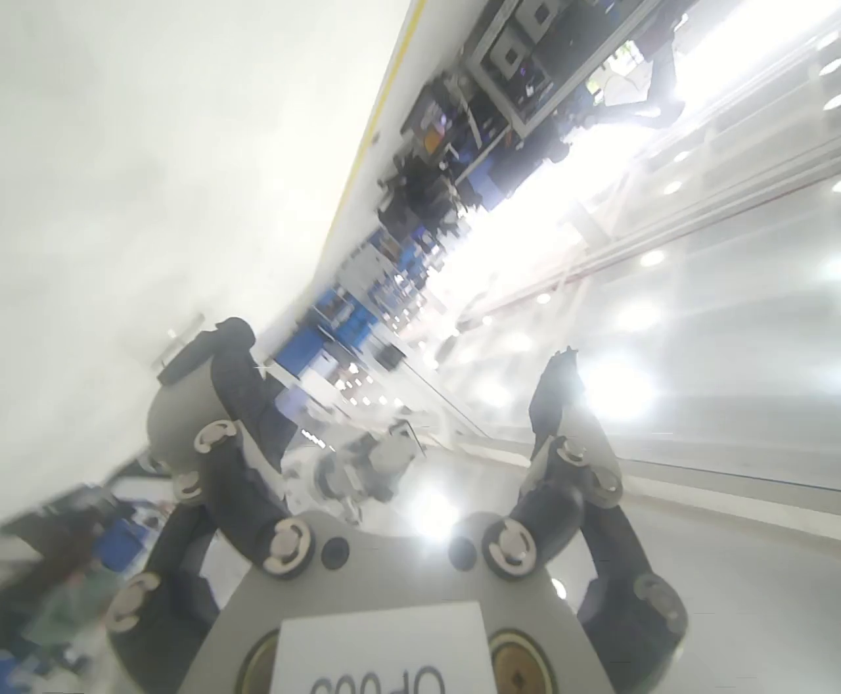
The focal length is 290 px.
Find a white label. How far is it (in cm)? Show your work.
Location: (412, 649)
Opposite edges: (278, 647), (488, 647)
Span in the image = 488 - 278 = 210 px
True span ≈ 3.4 cm
Depth = focal length × true span / span in the image = 290 × 3.4 / 210 = 4.7 cm
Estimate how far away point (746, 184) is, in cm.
494.8
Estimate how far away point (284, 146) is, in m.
0.256
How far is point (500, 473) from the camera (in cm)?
618.6
